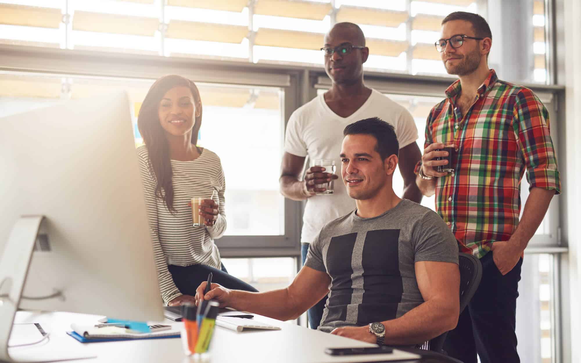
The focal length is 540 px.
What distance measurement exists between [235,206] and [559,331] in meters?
2.46

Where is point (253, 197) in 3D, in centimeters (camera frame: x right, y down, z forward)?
(-23, 10, 334)

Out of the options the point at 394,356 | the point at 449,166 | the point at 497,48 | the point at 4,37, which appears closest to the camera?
the point at 394,356

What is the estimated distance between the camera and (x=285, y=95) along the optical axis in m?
3.34

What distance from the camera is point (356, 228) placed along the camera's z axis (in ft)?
6.12

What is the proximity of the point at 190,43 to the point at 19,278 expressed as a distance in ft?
8.20

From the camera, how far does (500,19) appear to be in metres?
3.91

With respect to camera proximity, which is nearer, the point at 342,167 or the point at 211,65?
the point at 342,167

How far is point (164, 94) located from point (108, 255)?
4.84 ft

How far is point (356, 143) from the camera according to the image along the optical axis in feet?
6.34

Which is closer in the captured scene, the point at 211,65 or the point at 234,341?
the point at 234,341

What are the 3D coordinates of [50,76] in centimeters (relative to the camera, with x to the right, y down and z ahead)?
(-133, -58, 300)

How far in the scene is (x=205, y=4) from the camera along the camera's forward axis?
3275 millimetres

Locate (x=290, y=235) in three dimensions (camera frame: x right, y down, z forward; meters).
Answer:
(0.00, 0.33, 3.31)

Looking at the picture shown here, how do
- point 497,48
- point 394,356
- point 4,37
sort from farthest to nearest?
point 497,48 > point 4,37 > point 394,356

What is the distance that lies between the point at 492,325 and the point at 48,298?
165cm

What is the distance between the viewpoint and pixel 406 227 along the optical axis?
5.72ft

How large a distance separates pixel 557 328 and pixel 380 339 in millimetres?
2929

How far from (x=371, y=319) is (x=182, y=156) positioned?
1.15m

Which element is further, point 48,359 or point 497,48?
point 497,48

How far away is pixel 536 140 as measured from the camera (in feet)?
6.75

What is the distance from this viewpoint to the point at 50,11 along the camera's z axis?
3.03 metres

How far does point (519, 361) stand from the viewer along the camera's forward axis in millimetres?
2062
